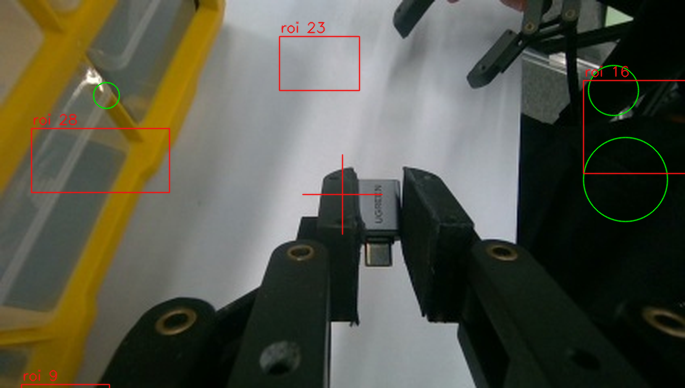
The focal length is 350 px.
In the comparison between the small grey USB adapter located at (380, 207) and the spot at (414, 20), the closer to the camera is the small grey USB adapter located at (380, 207).
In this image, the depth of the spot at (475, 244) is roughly 7.5 centimetres.
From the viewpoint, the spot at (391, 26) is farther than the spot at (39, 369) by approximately 15.1 centimetres.
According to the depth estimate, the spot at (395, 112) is 30.4 centimetres from the camera.
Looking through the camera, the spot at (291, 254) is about 7.4 centimetres away.
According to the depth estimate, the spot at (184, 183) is 25.0 centimetres from the camera.
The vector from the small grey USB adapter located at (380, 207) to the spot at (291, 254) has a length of 4.0 centimetres.
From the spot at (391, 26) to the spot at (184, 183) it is 23.4 centimetres.
